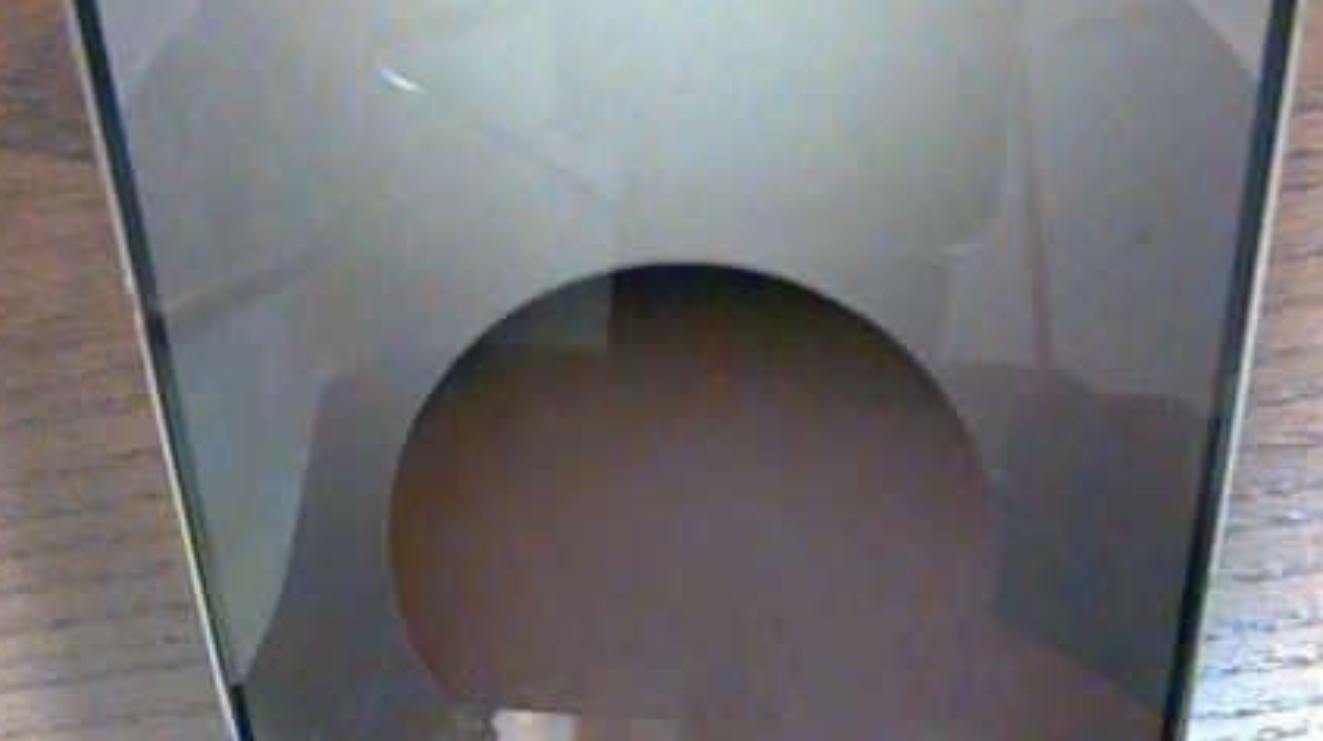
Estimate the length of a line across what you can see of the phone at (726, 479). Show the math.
True size ≈ 7.5 cm
Opposite edges: (176, 479), (1224, 479)
Size in pixels = 1224 − 176 = 1048 px
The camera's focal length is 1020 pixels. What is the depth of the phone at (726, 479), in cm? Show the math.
Depth = focal length × true size / size in pixels = 1020 × 7.5 / 1048 = 7.3 cm
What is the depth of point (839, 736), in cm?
8.0
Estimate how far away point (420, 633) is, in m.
0.077
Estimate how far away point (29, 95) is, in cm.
7.5
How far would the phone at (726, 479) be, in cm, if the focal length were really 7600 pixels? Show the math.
Depth = focal length × true size / size in pixels = 7600 × 7.5 / 1048 = 54.4 cm
